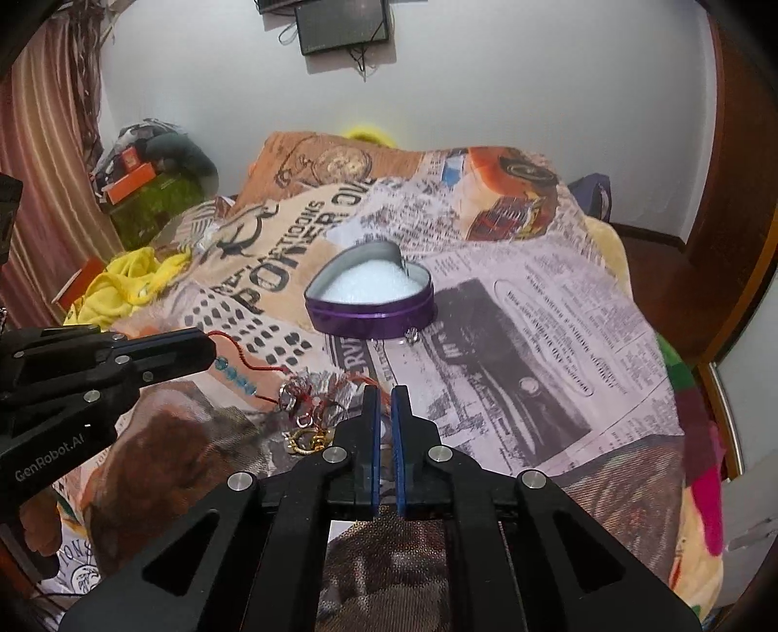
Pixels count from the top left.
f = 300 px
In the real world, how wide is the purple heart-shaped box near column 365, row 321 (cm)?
Somewhere near 10.1 cm.

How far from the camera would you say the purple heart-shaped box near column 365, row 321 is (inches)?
Its depth is about 8.7 in.

